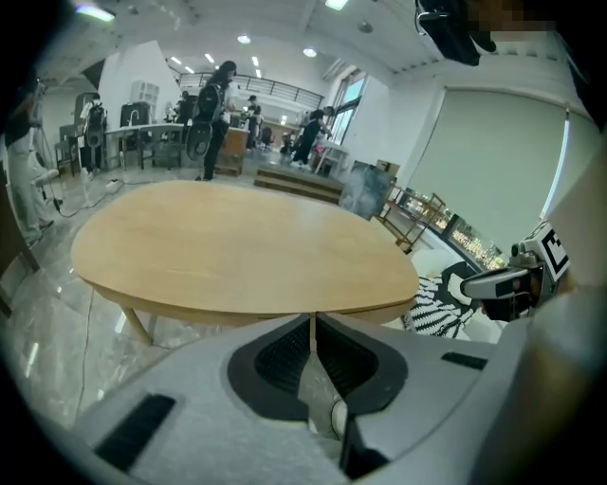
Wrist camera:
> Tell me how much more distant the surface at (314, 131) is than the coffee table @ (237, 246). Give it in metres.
2.29 meters.
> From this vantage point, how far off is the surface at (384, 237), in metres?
0.54 meters.
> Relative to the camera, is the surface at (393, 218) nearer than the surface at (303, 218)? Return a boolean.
False
